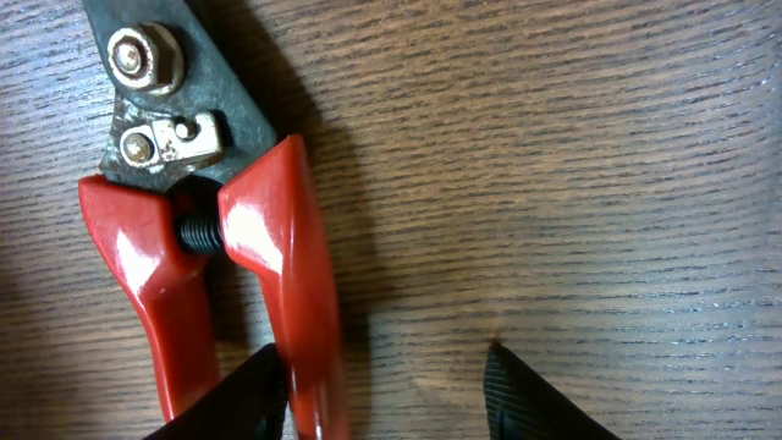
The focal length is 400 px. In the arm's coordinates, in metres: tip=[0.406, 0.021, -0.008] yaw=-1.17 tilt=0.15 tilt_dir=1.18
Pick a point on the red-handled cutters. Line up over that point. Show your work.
Red-handled cutters: pixel (244, 245)
Going straight down, the gripper lands at: (388, 353)
Gap right in the picture ≈ -0.025 m
Gap up in the picture ≈ 0.035 m
Picture right, in the arm's axes = (cos(yaw), sin(yaw)) = (cos(-1.17), sin(-1.17)) = (0.390, -0.921)
Picture up, in the arm's axes = (-sin(yaw), cos(yaw)) = (0.921, 0.390)
Move = gap right × picture right + gap up × picture up = -0.025 × (0.390, -0.921) + 0.035 × (0.921, 0.390) = (0.022, 0.037) m
Goal = tip + move = (0.406, 0.021) + (0.022, 0.037) = (0.428, 0.058) m
Distance to move = √(0.022² + 0.037²) = 0.043 m
Lined up before the move (within 0.02 m)? 0.043 ≥ 0.02, so no
